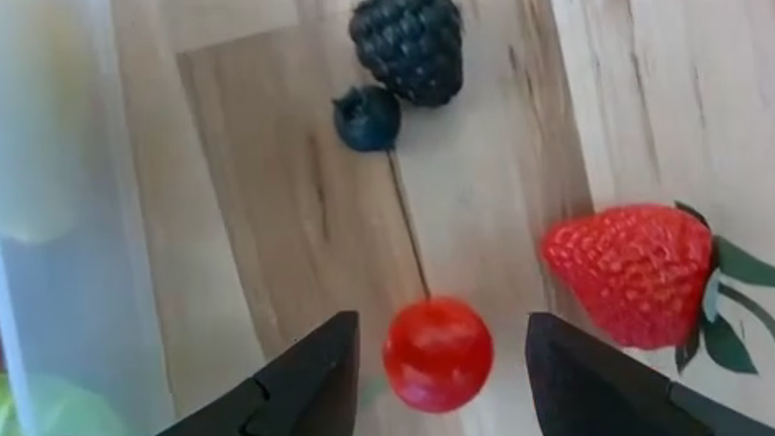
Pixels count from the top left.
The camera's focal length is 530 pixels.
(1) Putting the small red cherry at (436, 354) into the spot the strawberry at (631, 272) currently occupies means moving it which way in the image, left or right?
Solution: right
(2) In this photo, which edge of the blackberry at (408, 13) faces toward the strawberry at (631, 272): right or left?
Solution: right
